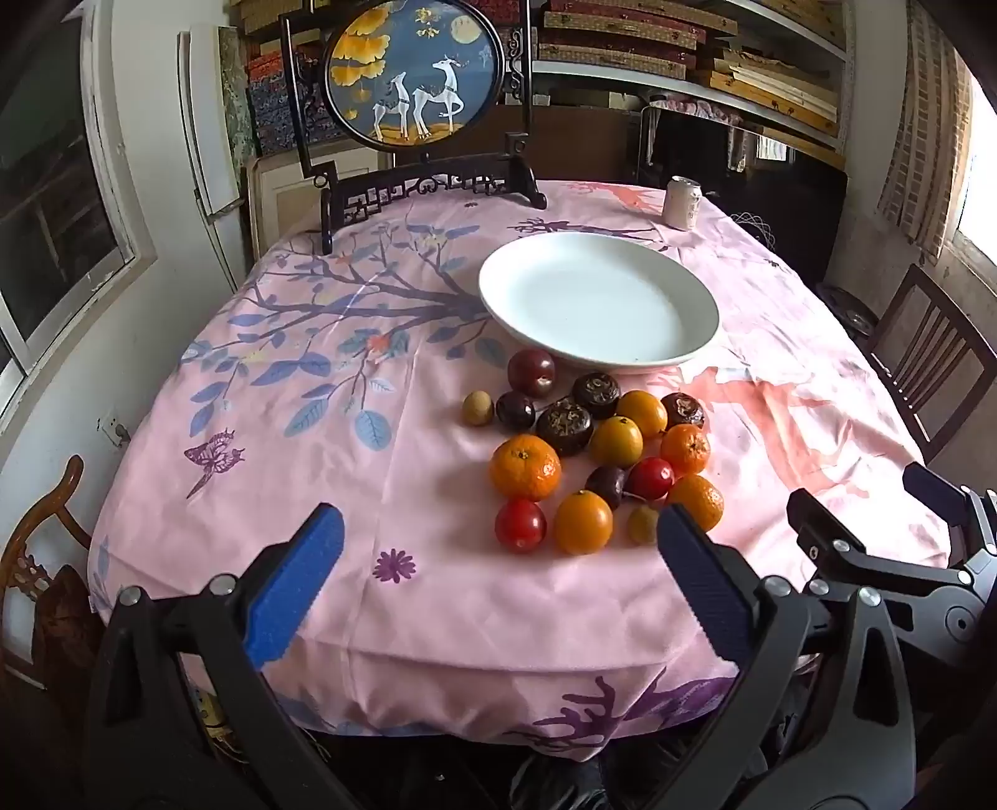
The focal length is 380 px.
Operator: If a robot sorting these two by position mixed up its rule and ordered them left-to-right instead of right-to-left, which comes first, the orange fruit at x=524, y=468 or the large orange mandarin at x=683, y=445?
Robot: The orange fruit.
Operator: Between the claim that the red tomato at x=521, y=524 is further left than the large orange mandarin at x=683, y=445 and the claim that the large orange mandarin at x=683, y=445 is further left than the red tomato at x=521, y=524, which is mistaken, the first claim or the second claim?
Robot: The second claim.
